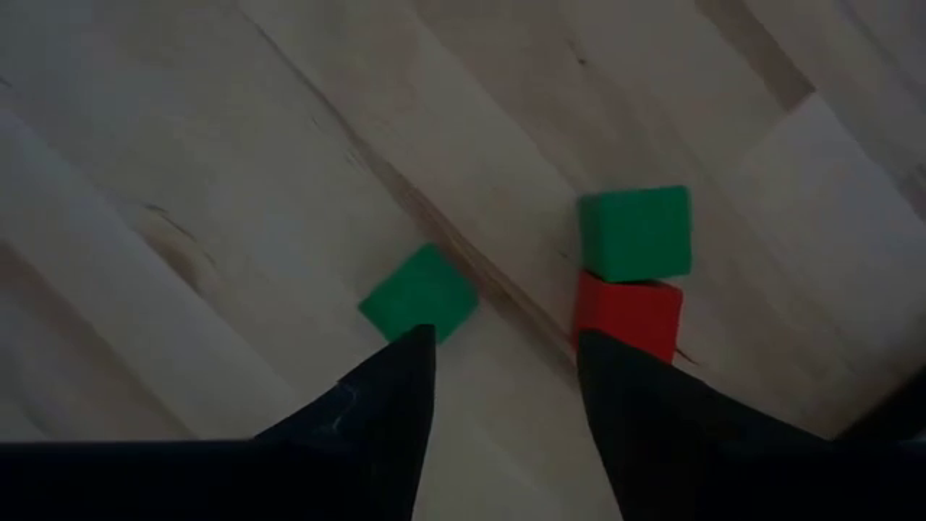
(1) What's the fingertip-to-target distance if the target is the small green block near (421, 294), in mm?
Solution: 69 mm from the fingertips.
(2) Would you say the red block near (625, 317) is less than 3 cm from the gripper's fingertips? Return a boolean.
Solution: false
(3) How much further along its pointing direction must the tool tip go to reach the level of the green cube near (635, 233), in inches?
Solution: 2.1 in in the pointing direction.
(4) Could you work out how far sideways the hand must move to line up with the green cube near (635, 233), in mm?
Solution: Probably 45 mm to the right.
